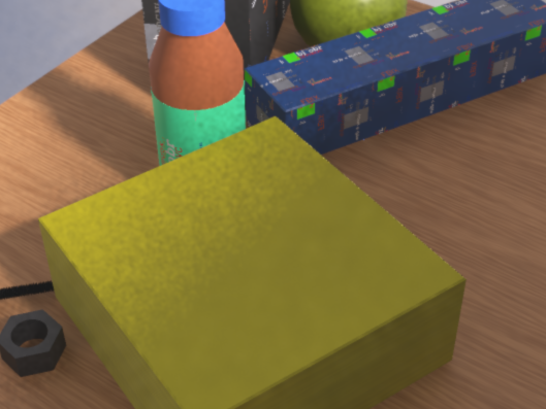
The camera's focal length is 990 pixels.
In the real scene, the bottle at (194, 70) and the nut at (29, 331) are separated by 142 millimeters, point to point.
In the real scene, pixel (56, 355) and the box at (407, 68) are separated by 245 millimeters, point to point.
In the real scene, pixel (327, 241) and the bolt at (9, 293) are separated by 157 millimeters, point to point.
